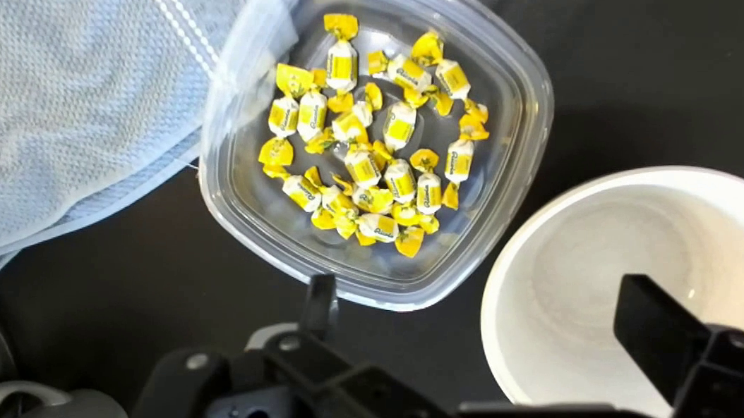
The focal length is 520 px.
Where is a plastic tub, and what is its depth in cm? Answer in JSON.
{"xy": [385, 280], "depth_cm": 31.9}
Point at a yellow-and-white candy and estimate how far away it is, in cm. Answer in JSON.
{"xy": [400, 114], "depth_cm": 29.7}
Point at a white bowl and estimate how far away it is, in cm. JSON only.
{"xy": [677, 223], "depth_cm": 30.7}
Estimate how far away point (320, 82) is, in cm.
31.0
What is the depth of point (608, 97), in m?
0.302
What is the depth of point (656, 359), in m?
0.137
